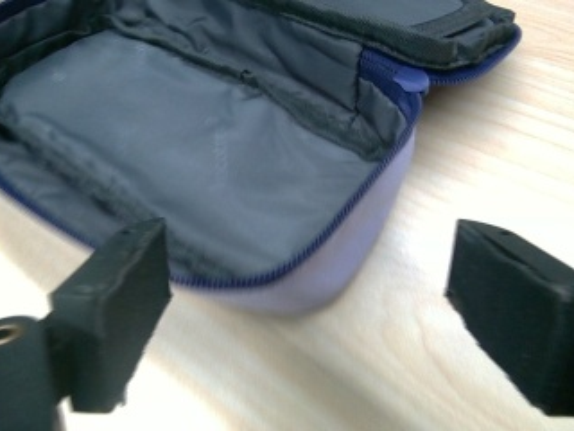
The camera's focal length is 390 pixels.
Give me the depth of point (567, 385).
7.0 cm from the camera.
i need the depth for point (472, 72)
That's 16.0 cm.
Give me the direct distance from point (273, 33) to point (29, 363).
It's about 17.9 cm.
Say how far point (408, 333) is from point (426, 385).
Best guess: 1.9 cm.
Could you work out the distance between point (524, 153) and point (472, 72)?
~5.0 cm
